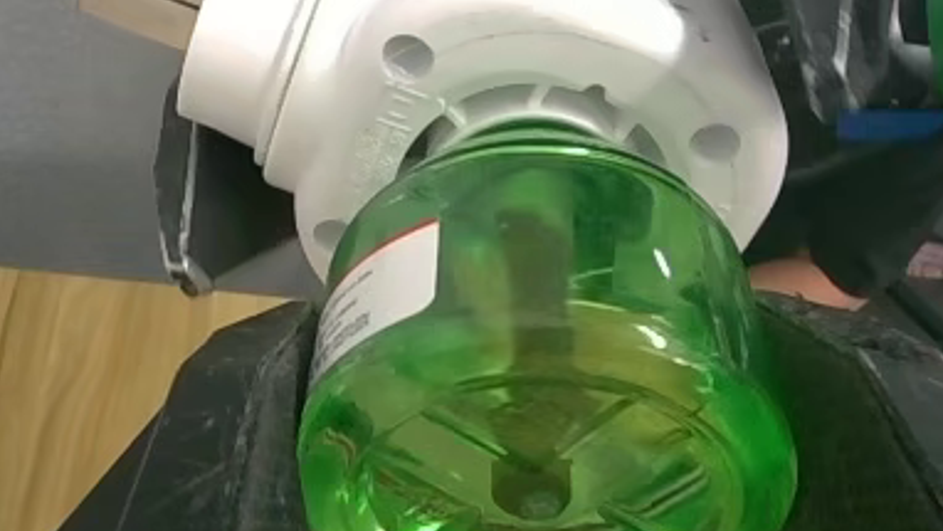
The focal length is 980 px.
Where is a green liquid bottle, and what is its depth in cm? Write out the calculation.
Pixel: (544, 433)
Edges: (300, 445), (755, 323)
Span in the image = sqrt((755 - 300)^2 + (445 - 323)^2) = 471 px
Real span: about 4.0 cm
Distance = focal length * real span / span in the image = 980 * 4.0 / 471 = 8.3 cm
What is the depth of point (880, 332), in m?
0.077
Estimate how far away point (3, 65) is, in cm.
69.8
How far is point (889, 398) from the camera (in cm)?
7.0
